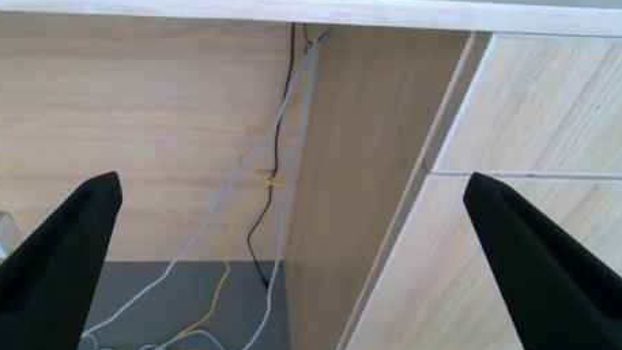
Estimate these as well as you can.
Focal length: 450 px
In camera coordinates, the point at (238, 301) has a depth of 111.8 cm.
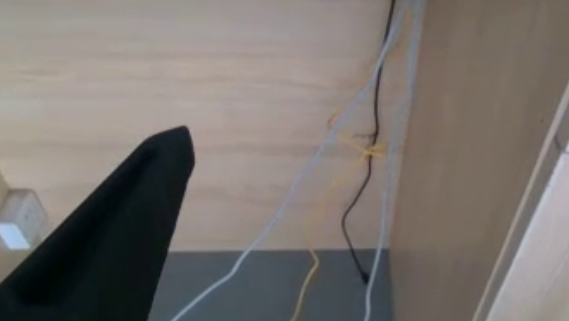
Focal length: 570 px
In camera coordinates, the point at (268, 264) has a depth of 119.8 cm.
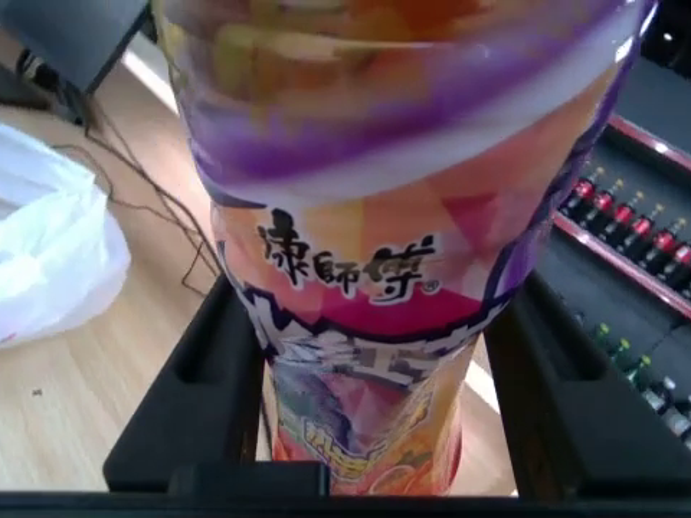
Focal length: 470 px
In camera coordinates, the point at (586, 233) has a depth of 209.5 cm.
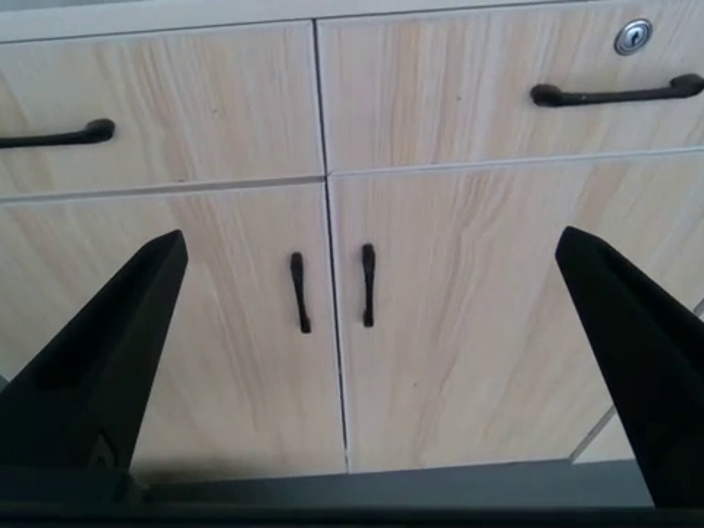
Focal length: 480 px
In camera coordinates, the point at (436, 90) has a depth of 33.1 cm.
